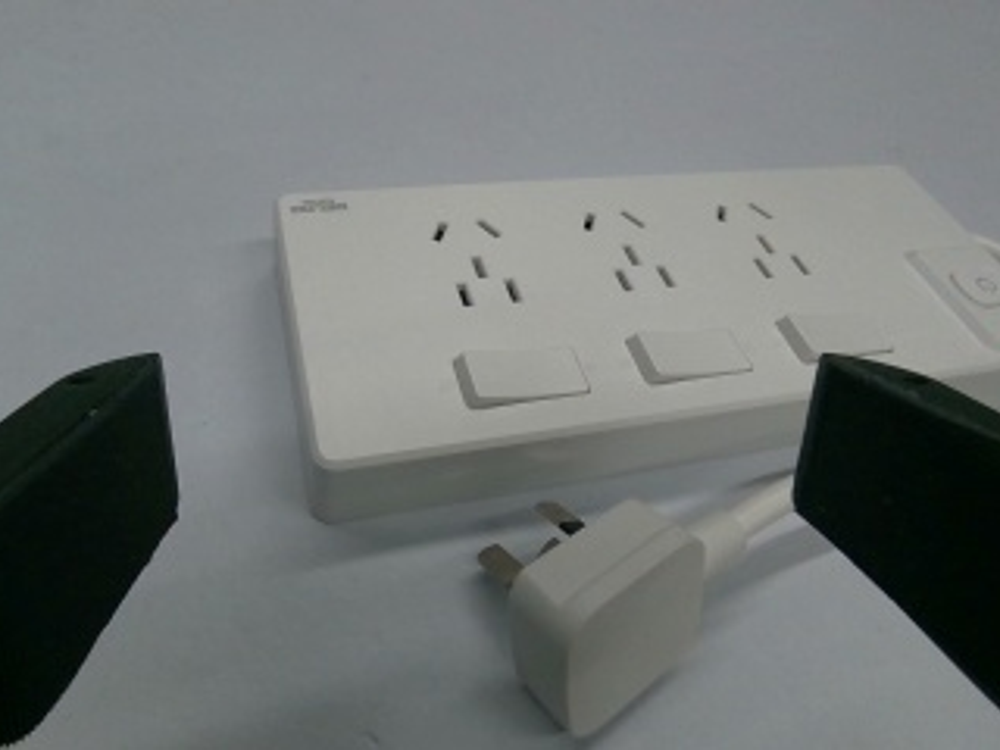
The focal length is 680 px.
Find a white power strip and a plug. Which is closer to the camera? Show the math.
White power strip: at (557, 332), depth: about 16.5 cm
Plug: at (607, 589), depth: about 11.6 cm
Depths: 11.6 < 16.5
Answer: plug
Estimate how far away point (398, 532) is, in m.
0.155
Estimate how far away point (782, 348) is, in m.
0.171
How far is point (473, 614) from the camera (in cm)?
14.6
